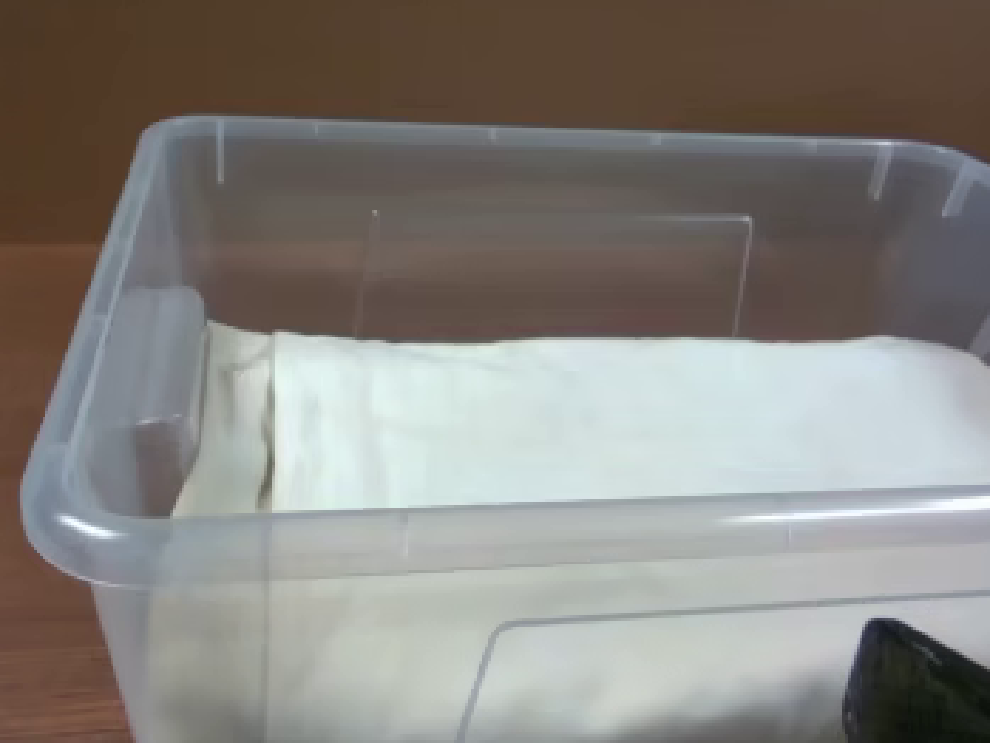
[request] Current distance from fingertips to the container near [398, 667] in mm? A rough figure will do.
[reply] 116 mm.
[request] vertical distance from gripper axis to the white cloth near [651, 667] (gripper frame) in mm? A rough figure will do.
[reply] Down: 98 mm.
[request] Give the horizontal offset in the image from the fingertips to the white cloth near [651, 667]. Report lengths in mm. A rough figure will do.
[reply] Right: 59 mm.
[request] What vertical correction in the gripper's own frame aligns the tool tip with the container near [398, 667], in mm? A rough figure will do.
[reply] Down: 84 mm.
